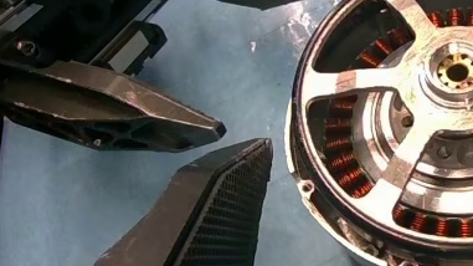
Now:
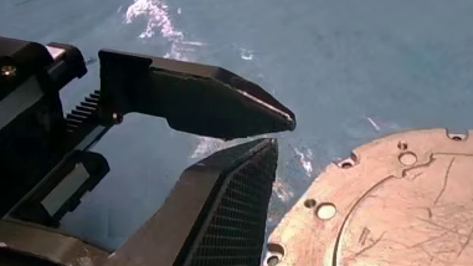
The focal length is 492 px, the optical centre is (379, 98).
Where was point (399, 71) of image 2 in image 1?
out of view
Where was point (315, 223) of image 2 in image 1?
moved
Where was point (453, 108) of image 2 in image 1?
out of view
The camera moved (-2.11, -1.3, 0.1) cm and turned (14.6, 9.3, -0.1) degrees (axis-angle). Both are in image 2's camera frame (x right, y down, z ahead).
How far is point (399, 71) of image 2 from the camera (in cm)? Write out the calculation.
Same point in image 1: out of view, so can't triangulate
Depth by eye ~ 25.1 cm
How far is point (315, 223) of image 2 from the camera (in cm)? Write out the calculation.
Same point in image 1: it moved, so can't triangulate
Depth by eye ~ 11.1 cm
